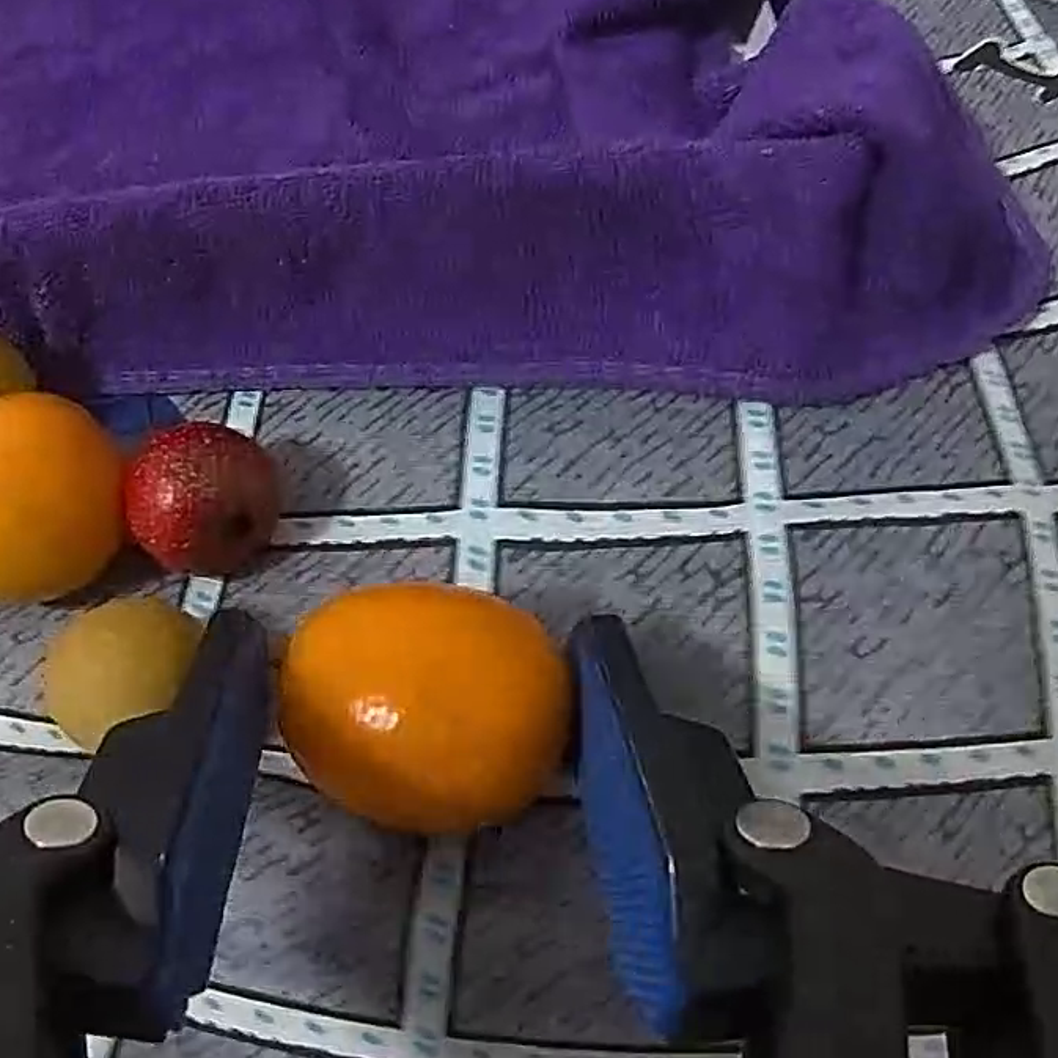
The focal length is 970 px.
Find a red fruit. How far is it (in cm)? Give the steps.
Location: (200, 499)
Opposite edges: (124, 499), (282, 499)
Size in the image = 282 − 124 = 158 px
True size ≈ 2.4 cm
Distance from the camera = focal length × true size ÷ size in the image = 970 × 2.4 ÷ 158 = 14.7 cm
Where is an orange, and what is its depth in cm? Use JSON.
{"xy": [422, 741], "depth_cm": 10.0}
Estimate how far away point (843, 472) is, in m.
0.136
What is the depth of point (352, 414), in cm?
16.3
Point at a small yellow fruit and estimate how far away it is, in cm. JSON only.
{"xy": [115, 664], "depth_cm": 12.4}
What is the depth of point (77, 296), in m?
0.164
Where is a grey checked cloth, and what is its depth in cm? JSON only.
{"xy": [945, 584], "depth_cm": 12.0}
